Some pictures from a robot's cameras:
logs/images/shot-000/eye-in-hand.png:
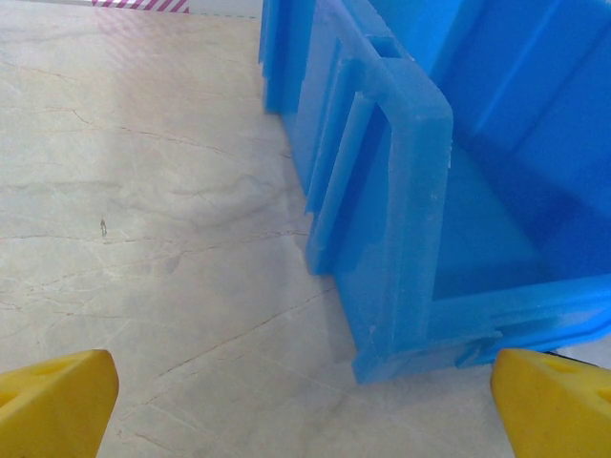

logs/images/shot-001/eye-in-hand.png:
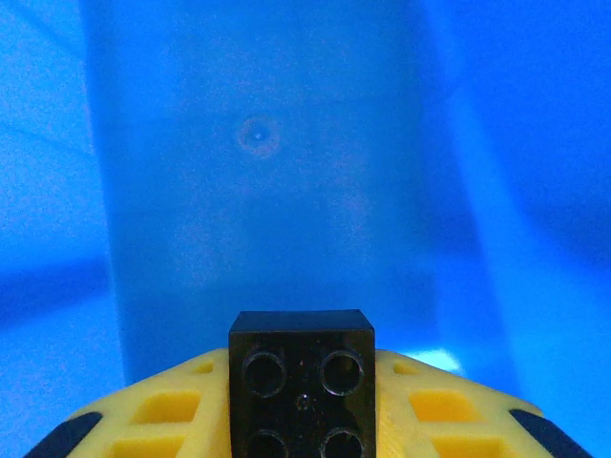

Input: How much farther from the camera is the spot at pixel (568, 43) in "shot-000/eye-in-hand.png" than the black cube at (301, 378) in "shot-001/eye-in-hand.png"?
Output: 116 mm
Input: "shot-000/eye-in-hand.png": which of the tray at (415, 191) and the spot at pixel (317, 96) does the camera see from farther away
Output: the spot at pixel (317, 96)
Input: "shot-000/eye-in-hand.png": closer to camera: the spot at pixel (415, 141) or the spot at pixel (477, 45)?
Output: the spot at pixel (415, 141)
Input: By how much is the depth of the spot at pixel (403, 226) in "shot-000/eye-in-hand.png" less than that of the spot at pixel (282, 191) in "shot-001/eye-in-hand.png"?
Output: 49 mm
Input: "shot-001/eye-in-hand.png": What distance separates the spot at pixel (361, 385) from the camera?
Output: 73 mm
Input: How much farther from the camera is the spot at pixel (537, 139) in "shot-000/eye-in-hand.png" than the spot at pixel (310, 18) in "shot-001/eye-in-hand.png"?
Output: 62 mm
